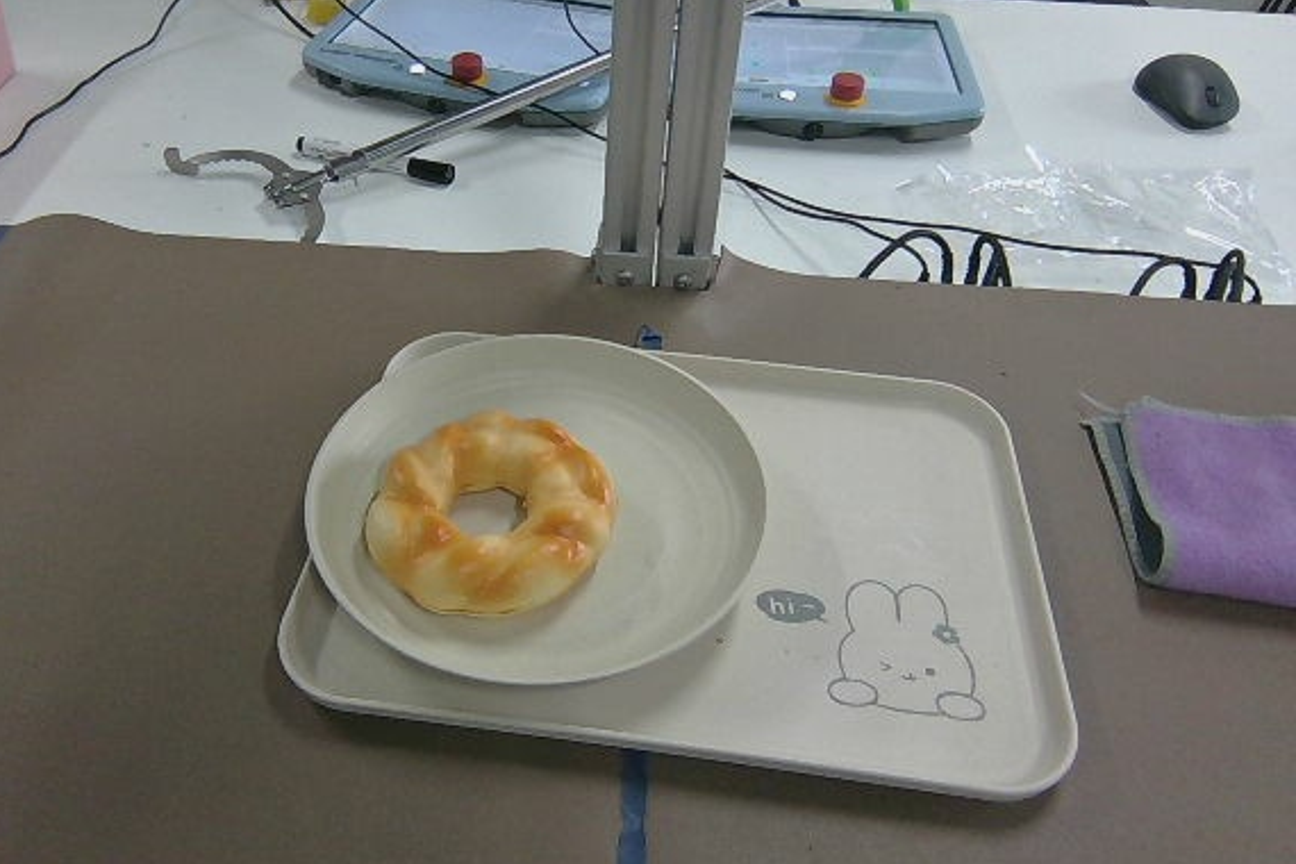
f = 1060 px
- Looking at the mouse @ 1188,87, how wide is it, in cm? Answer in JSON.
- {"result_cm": 9.2}
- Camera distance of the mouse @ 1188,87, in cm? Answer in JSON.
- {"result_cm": 98.5}
